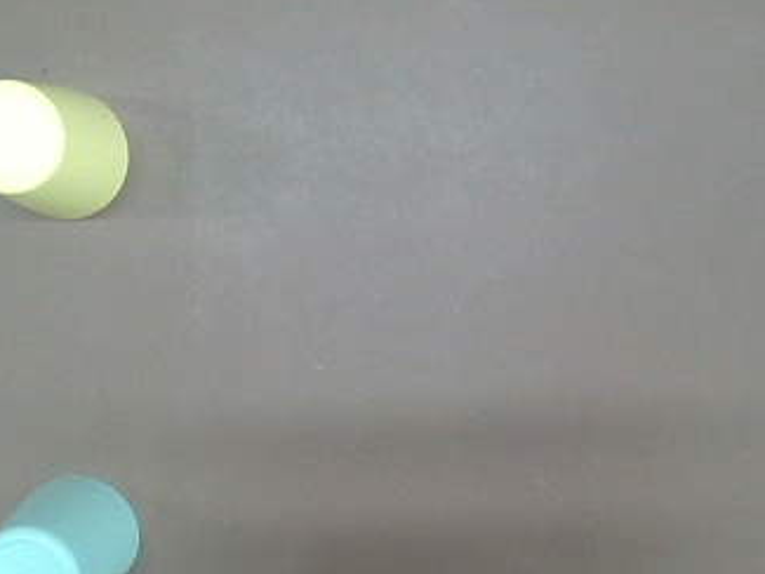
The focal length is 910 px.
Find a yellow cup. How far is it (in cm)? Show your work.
Location: (41, 144)
Opposite edges: (21, 204), (59, 88)
Size in the image = √((59 − 21)² + (204 − 88)²) = 122 px
True size ≈ 6.3 cm
Depth = focal length × true size ÷ size in the image = 910 × 6.3 ÷ 122 = 47.0 cm
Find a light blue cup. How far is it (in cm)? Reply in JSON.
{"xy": [71, 539], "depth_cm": 49.7}
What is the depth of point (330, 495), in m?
0.566
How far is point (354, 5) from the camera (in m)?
0.531
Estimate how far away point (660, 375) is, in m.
0.556
